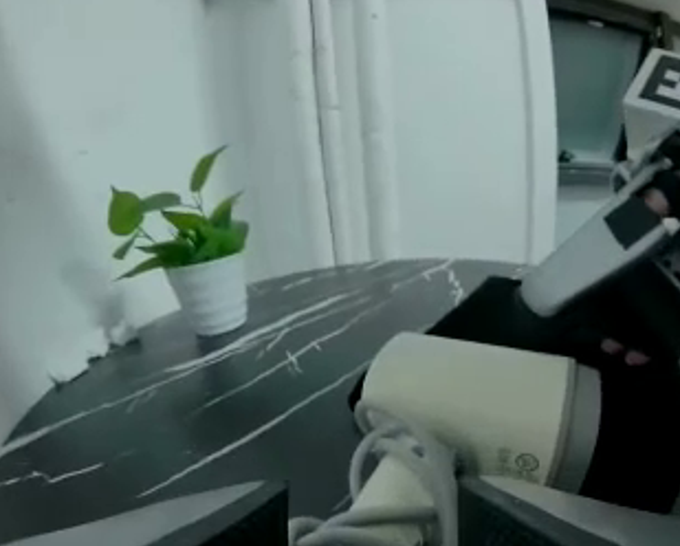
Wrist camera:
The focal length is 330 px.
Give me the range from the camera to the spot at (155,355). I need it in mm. It's roughly 386 mm from the lens.
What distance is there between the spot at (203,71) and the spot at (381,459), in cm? Looks like 111.0 cm.
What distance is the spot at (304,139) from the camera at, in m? I'd estimate 0.822 m.
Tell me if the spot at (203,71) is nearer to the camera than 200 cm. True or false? True.
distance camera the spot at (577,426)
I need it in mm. Maybe 110 mm.
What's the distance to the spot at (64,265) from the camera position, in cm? Its depth is about 38.9 cm.
